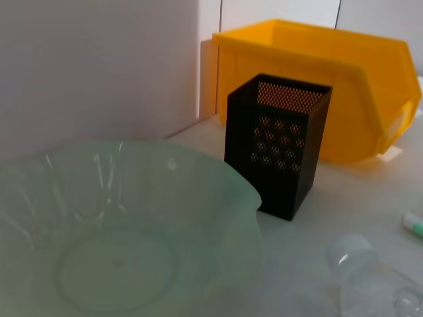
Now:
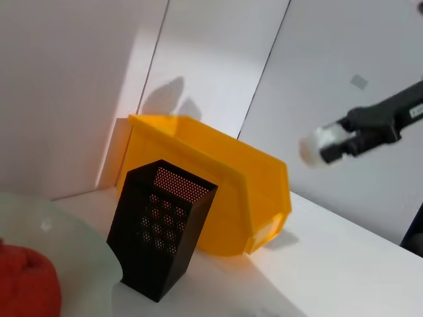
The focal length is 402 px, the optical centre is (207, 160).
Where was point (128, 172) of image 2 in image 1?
[228, 96]
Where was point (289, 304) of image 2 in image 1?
out of view
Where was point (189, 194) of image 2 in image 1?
[300, 104]
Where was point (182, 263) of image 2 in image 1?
[308, 179]
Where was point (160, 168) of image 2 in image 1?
[261, 83]
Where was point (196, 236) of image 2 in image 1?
[318, 147]
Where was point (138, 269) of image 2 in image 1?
[263, 194]
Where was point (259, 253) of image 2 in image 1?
[391, 151]
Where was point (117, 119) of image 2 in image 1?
[202, 43]
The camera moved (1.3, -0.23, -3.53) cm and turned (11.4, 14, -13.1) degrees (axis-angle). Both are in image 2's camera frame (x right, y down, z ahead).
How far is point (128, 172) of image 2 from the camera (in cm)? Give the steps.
Same point in image 1: (228, 96)
Lens distortion: small
Without the rotation = (228, 96) rotated by (-11.4, -14, 13.1) degrees = (135, 171)
Parallax in x = 135 - 128 = 7 px, too small to triangulate
Depth ~ 37.7 cm
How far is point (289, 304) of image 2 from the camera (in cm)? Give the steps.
Same point in image 1: out of view, so can't triangulate
Depth ~ 46.6 cm
